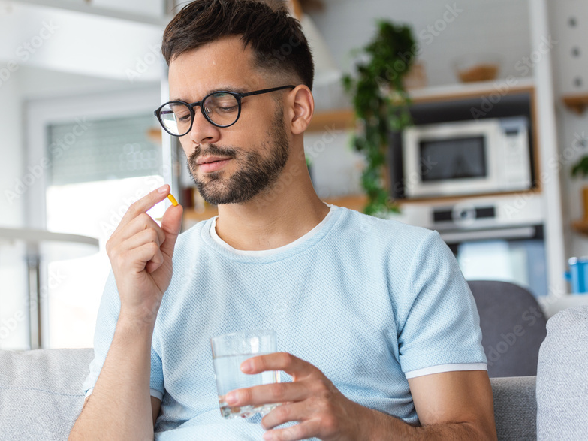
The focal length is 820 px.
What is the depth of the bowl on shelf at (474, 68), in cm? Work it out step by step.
Edges: (453, 68), (500, 64)
True span ≈ 27.6 cm
Span in the image = √((500 - 453)² + (68 - 64)²) = 47 px
Depth = focal length × true span / span in the image = 820 × 27.6 / 47 = 481.5 cm
